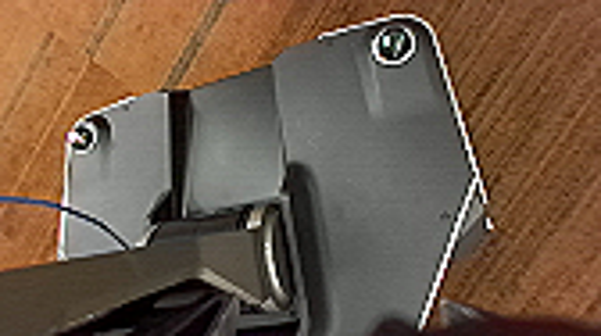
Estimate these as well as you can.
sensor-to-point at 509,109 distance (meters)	0.618
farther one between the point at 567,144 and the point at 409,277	point at 567,144
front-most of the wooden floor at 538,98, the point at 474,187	point at 474,187
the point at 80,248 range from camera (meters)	0.536
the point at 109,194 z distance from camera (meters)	0.538
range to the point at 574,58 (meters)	0.582
